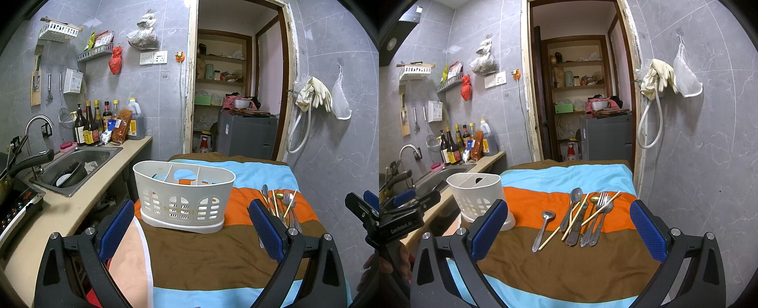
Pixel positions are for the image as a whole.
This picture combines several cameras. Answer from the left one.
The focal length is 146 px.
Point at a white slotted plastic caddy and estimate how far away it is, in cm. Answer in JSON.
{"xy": [183, 197], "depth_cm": 23.9}
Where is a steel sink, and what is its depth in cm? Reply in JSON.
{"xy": [103, 155], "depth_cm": 67.5}
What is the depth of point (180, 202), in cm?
24.6
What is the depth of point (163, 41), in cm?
65.2
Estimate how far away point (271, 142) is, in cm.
129.6
